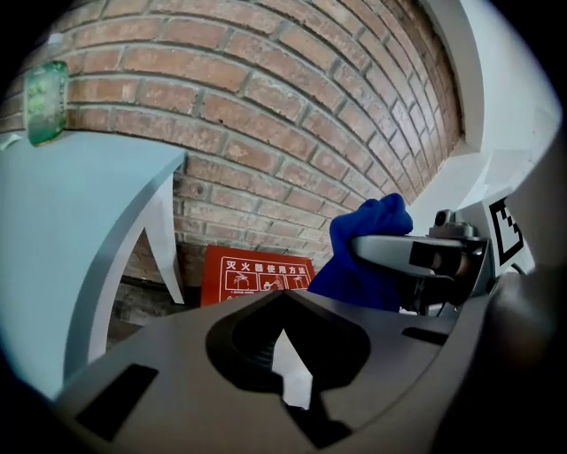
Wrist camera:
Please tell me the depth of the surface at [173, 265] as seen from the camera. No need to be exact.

0.32 metres from the camera.

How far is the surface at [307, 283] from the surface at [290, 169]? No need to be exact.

Around 0.35 metres, point to point.

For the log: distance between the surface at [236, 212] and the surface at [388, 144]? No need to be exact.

Close to 0.47 metres.

